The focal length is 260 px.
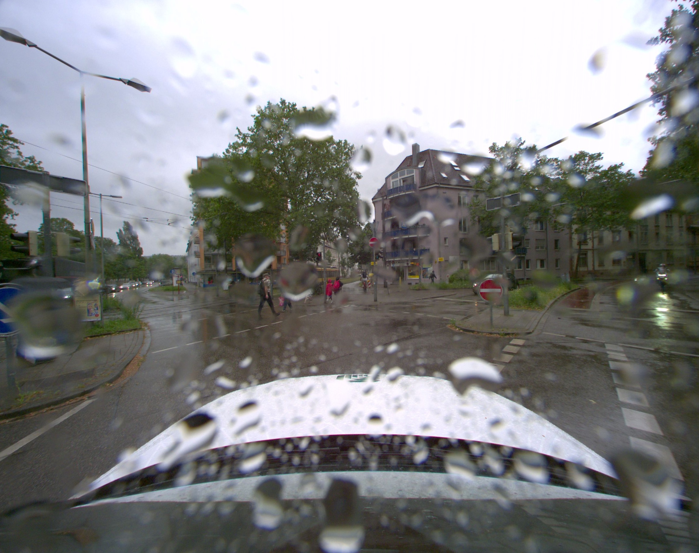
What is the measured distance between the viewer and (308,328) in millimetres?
7685

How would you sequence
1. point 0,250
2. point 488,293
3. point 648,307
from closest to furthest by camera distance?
point 488,293
point 648,307
point 0,250

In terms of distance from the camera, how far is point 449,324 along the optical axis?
750cm

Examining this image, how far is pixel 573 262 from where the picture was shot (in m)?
39.2

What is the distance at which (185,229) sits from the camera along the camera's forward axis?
3305 centimetres

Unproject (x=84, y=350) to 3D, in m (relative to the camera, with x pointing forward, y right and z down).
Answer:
(3.82, -3.94, 1.08)

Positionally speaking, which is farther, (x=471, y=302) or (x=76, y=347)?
(x=471, y=302)

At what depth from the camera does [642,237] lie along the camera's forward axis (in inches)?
1761

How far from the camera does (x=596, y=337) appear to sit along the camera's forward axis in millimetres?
6005

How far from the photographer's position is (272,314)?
10.2 metres

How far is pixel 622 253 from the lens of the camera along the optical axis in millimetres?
42923

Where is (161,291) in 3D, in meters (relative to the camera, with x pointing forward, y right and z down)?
(41.46, -30.64, 2.58)

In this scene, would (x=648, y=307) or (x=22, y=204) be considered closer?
(x=648, y=307)

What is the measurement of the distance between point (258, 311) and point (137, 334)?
3.64m

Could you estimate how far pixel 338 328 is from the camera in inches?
298

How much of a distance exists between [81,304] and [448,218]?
33.2m

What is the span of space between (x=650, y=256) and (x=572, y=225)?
2002 centimetres

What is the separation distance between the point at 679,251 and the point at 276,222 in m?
71.7

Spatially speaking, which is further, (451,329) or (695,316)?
(695,316)

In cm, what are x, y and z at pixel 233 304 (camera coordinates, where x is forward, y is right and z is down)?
(2324, -1076, 257)

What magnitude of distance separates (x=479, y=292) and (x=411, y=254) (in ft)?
86.0

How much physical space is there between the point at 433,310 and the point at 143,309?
37.1ft

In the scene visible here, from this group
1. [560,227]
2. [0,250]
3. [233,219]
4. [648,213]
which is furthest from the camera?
[648,213]
